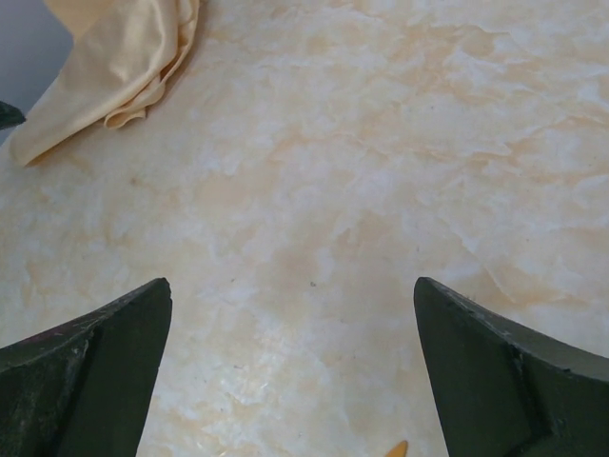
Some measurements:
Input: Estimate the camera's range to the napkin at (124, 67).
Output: Around 16.6 in
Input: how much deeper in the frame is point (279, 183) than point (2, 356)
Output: Around 9.8 in
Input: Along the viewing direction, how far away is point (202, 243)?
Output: Around 13.0 in
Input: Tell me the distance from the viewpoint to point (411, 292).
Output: Around 10.1 in
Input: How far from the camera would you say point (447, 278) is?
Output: Around 10.0 in
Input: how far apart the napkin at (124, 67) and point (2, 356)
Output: Around 16.3 in
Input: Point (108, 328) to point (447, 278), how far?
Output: Around 8.1 in
